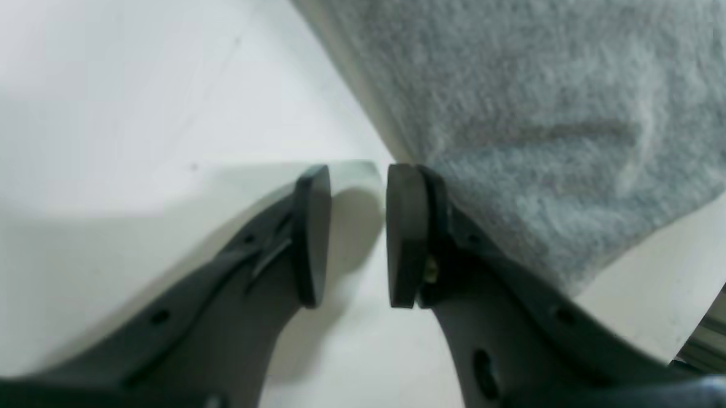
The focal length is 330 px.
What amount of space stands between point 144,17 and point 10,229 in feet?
0.21

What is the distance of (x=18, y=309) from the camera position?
88mm

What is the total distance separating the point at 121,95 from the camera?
3.45 inches

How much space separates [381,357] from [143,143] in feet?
0.34

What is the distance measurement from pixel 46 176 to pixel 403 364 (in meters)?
0.12

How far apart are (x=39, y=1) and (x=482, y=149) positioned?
0.426ft

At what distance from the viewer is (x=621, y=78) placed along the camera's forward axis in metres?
0.12

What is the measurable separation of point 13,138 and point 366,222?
0.10 m

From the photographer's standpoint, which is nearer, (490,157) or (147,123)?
(147,123)

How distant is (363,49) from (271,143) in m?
0.04

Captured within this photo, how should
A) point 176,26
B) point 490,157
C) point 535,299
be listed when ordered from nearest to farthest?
point 535,299, point 176,26, point 490,157

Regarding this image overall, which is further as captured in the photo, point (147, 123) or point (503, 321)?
point (147, 123)

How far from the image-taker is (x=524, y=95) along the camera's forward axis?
0.12 m

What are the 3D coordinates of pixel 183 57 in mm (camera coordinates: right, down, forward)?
(-48, -39, 89)

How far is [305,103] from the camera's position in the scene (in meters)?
0.10

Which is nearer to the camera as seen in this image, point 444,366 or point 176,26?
point 176,26

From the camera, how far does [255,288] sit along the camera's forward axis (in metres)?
0.07

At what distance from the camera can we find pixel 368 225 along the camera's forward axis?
0.11 metres

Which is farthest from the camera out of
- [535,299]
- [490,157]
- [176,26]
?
[490,157]

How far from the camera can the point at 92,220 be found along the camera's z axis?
3.56 inches

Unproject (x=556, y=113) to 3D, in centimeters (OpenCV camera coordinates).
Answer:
(7.0, -3.3, 12.0)

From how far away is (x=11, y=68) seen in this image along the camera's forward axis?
3.15 inches

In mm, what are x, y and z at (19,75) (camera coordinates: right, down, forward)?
(-84, -31, 80)
